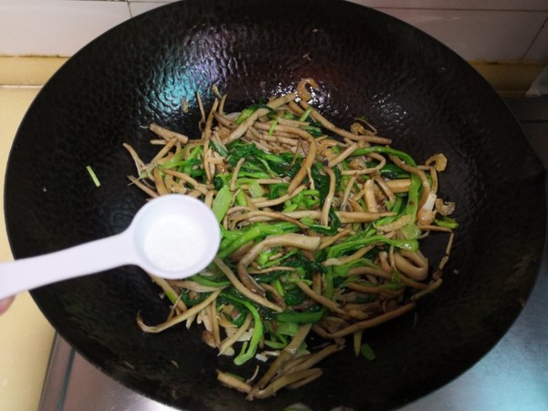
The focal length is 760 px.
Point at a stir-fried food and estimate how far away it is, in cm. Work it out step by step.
Location: (298, 233)
Edges: (202, 107), (372, 356)
Size in pixels = √((372 - 202)² + (356 - 107)²) = 301 px
Physical size ≈ 19.0 cm
Distance = focal length · physical size / size in pixels = 760 · 19.0 / 301 = 48.0 cm
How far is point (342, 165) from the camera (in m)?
0.510
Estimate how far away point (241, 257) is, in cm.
47.1
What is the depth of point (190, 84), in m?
0.513
